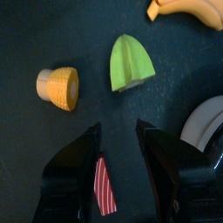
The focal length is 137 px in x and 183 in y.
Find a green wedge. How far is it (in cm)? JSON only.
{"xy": [131, 64], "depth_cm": 14.2}
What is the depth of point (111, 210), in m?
0.22
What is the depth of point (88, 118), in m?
0.19
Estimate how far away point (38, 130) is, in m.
0.19
